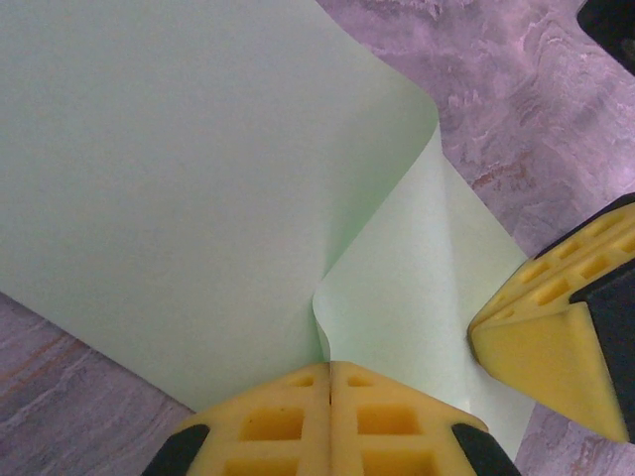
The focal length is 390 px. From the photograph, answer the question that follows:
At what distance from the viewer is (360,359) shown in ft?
0.328

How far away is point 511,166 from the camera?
140 millimetres

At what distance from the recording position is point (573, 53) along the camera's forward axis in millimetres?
167

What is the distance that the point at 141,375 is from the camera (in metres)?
0.077

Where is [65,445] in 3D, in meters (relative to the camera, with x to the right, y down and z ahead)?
(-0.047, 0.038, 0.070)

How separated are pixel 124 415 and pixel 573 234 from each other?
136 millimetres

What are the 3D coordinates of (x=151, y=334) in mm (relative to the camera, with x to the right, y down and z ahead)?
(-35, 19, 78)

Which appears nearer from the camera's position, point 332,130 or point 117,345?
point 117,345

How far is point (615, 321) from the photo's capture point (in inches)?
3.37

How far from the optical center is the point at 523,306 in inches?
4.24

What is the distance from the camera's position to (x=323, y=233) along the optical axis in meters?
0.100

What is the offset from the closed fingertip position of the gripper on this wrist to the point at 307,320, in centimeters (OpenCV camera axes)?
(-0.5, -1.5, 0.3)

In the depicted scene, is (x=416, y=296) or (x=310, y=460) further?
(x=416, y=296)

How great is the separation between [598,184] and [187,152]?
17.4cm

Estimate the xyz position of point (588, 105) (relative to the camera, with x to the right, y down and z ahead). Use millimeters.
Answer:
(118, -59, 170)

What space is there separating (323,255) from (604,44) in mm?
108

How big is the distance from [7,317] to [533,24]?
192 millimetres

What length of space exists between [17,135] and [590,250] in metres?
0.138

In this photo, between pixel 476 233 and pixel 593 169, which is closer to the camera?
pixel 476 233

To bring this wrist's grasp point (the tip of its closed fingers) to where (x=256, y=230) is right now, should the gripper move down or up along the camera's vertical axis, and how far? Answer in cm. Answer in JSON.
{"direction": "up", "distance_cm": 3.7}

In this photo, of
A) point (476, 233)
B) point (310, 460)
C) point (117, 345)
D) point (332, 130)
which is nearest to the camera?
point (310, 460)

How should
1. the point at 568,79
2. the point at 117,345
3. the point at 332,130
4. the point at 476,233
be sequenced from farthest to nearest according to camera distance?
the point at 568,79, the point at 476,233, the point at 332,130, the point at 117,345

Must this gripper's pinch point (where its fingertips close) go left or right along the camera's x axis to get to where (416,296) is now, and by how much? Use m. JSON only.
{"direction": "right", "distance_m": 0.025}

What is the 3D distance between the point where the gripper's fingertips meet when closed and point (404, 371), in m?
0.024

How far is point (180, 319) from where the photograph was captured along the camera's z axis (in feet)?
0.267

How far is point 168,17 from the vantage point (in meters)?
0.084

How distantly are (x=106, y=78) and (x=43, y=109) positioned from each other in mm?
13
